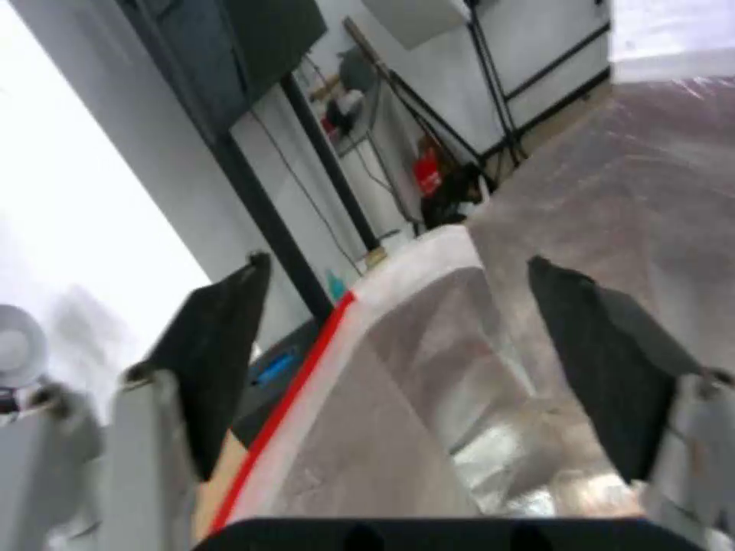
Would you say the point at column 354, row 95 or the point at column 34, row 298 is farther from the camera? Tell me briefly.

The point at column 354, row 95 is the farther one.

Not the pixel distance, the real one: how far is the point at column 498, row 149 from the point at column 354, row 95, in feet? Tell me briefly.

Roughly 4.4 feet in a straight line.

Which one is deeper in the image, the point at column 335, row 139 or the point at column 477, row 169? Tell me briefly.

Farther: the point at column 477, row 169

